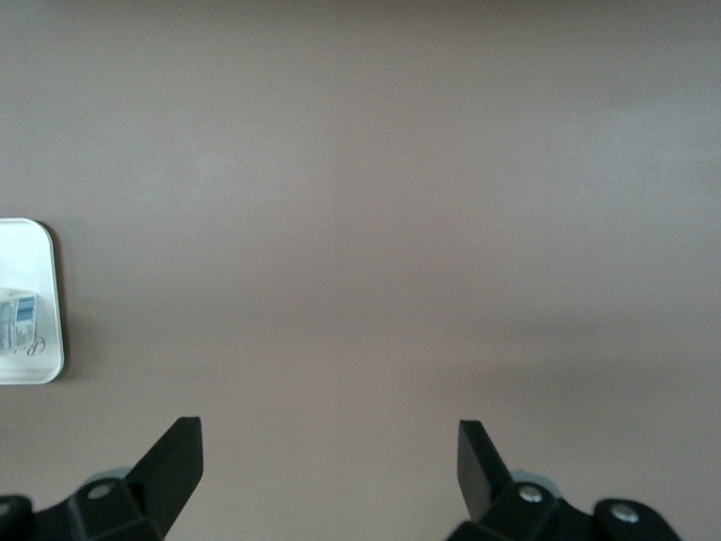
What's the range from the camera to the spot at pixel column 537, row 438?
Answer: 577 millimeters.
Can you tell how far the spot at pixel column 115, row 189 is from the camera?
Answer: 561 millimeters.
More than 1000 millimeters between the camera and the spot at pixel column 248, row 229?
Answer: No.
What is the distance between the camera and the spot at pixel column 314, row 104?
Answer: 543 millimeters.
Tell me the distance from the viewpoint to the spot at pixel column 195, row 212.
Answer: 561 millimeters.
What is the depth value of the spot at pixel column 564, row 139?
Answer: 538 millimeters.
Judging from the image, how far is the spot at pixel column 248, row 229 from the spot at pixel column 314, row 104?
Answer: 178 millimeters.
